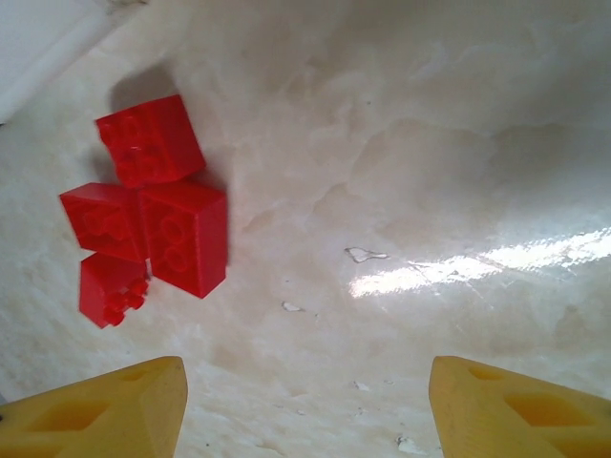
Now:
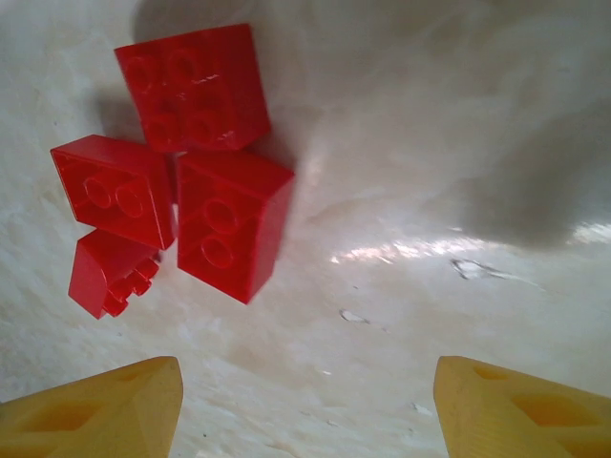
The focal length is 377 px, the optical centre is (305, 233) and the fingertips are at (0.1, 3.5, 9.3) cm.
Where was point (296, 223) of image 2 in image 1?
[236, 234]
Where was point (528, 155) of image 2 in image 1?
[367, 162]
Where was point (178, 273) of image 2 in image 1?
[163, 288]
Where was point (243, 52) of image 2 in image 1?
[176, 114]
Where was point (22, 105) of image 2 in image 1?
[43, 167]
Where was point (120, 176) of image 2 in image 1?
[107, 210]
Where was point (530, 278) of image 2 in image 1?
[399, 255]
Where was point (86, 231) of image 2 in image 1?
[88, 255]
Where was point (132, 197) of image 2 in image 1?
[116, 224]
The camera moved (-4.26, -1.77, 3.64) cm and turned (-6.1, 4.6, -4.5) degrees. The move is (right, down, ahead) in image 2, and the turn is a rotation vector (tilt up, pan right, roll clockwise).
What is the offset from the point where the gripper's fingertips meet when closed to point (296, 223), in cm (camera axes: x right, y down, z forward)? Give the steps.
In image 1: (236, 234)
Lens distortion: small
With the camera's turn undone = (236, 234) rotated by (6.1, -4.6, 4.5) degrees = (205, 187)
Shift in x = 205 − 296 = -91 px
Pixels from centre = 205 − 305 = -100 px
Depth = (focal length × move right − pixels from centre × move ahead) ÷ shift = (377 × (-4.26) − (-100) × 3.64) ÷ (-91) = (-1606.02 − (-364)) ÷ (-91) = -1242.02 ÷ (-91) = 13.6 cm
Right of the camera = (x − centre x) × depth ÷ focal length = (296 − 305) × 13.6 ÷ 377 = -0.3 cm
Down from the camera = (y − centre y) × depth ÷ focal length = (223 − 233) × 13.6 ÷ 377 = -0.4 cm
From the fingertips = (right, down, depth) − fingertips = (-0.3, -0.4, 13.6) − (0.1, 3.5, 9.3) = (-0.4, -3.9, 4.3) cm
Between the fingers? no
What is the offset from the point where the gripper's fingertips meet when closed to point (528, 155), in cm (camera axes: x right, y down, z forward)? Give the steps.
In image 1: (367, 162)
Lens distortion: small
With the camera's turn undone = (367, 162) rotated by (6.1, -4.6, 4.5) degrees = (344, 124)
Shift in x = 344 − 528 = -184 px
Pixels from centre = 344 − 305 = 39 px
Depth = (focal length × move right − pixels from centre × move ahead) ÷ shift = (377 × (-4.26) − 39 × 3.64) ÷ (-184) = (-1606.02 − 141.96) ÷ (-184) = -1747.98 ÷ (-184) = 9.5 cm
Right of the camera = (x − centre x) × depth ÷ focal length = (528 − 305) × 9.5 ÷ 377 = 5.6 cm
Down from the camera = (y − centre y) × depth ÷ focal length = (155 − 233) × 9.5 ÷ 377 = -2.0 cm
From the fingertips = (right, down, depth) − fingertips = (5.6, -2.0, 9.5) − (0.1, 3.5, 9.3) = (5.5, -5.5, 0.2) cm
Between the fingers? no
